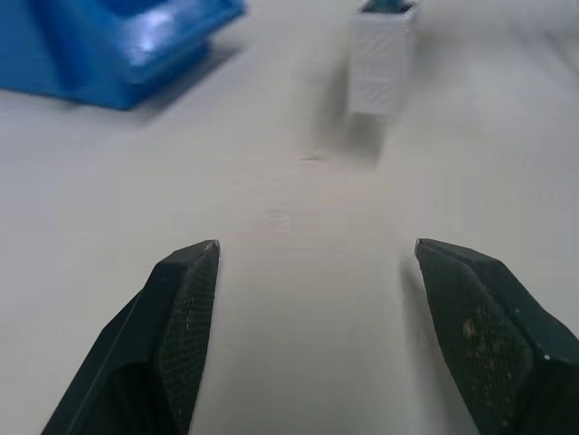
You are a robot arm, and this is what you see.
[request] From the camera's point of view, which is nearer: the spot at [93, 112] or the white coupler seen at [383, 56]?
A: the white coupler seen at [383, 56]
B: the spot at [93, 112]
[reply] A
[request] Looking at this photo, would you say the spot at [342, 137] is nearer to the camera than the spot at [298, 258]?
A: Yes
B: No
[reply] B
[request] Which is more close to camera, the spot at [166, 315] or the spot at [331, 149]?
A: the spot at [166, 315]
B: the spot at [331, 149]
[reply] A
[request] Calculate the distance from the white coupler seen at [383, 56] to the spot at [331, 149].
A: 4cm
B: 3cm
[reply] A
[request] Along the viewing direction, how far away is the spot at [452, 345]?
A: 12cm
B: 8cm
[reply] B
[request] If I'm looking through this camera, how far away is the spot at [217, 361]?
A: 4cm
B: 9cm
[reply] B
